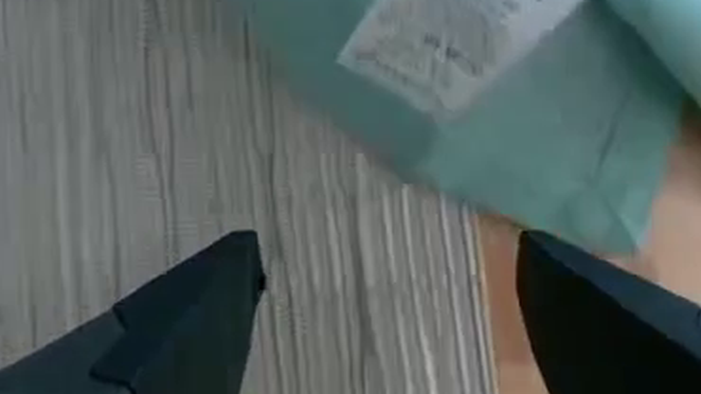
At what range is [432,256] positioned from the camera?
0.413 feet

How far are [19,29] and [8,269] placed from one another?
47mm

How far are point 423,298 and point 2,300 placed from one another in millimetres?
80

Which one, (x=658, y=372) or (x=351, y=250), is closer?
(x=658, y=372)

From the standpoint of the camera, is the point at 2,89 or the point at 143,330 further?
the point at 2,89

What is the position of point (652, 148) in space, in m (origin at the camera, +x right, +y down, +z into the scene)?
(0.066, -0.011, 0.133)

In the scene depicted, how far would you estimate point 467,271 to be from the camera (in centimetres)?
12.6

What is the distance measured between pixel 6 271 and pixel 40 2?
5.3cm

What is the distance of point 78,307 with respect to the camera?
11.6 centimetres

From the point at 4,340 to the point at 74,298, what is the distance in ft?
0.046

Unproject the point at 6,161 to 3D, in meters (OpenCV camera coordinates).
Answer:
(-0.066, -0.007, 0.117)

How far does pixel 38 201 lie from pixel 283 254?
0.048 meters

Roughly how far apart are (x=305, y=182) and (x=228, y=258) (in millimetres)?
37

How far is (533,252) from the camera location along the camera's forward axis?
10.1cm

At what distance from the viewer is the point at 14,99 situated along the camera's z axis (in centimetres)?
11.8

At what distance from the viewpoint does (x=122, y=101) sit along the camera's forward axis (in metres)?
0.121

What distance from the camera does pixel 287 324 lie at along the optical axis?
12.1 cm

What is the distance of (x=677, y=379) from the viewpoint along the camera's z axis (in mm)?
66

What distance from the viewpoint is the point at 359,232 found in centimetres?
12.4

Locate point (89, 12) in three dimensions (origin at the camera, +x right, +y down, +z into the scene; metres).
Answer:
(-0.053, -0.037, 0.121)
